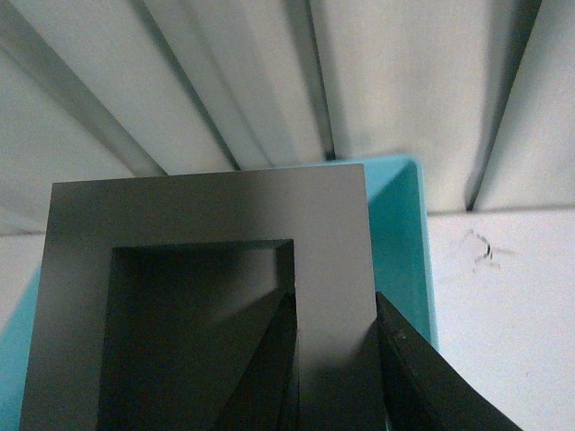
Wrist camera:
Looking at the spot at pixel (14,237) and the cube seen at (205,209), what sits nearer the lens is the cube seen at (205,209).
The camera's distance to the spot at pixel (234,50) is greater than its distance to the spot at pixel (312,285) by one hundred fourteen millimetres.
From the viewpoint of this photo, the spot at pixel (425,48) is one hundred ninety-nine millimetres away.
The camera depth at the spot at pixel (557,49) is one hundred eighty millimetres.
The spot at pixel (96,303) has a depth from the camera of ninety-five millimetres.
The estimated depth of the spot at pixel (358,190) from the camera is ninety-eight millimetres.
